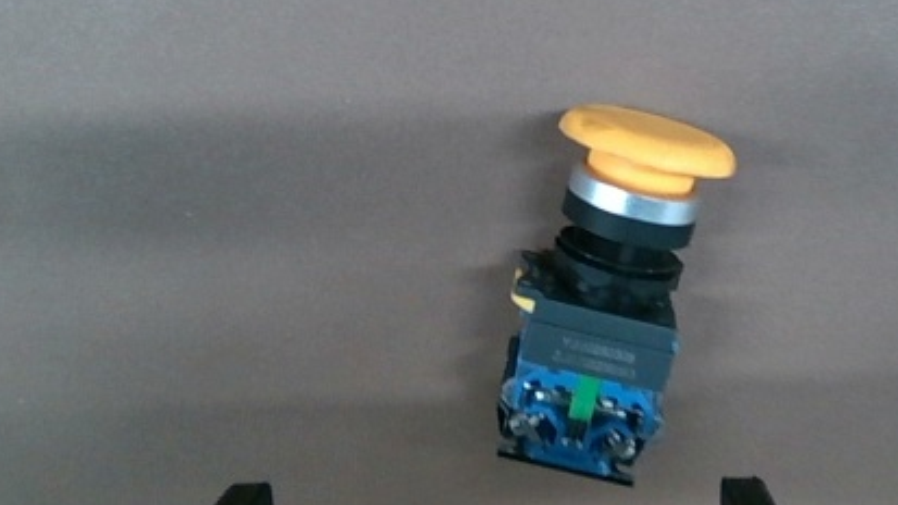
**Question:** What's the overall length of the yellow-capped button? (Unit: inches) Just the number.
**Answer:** 1.5

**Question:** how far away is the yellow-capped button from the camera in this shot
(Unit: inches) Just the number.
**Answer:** 6.8

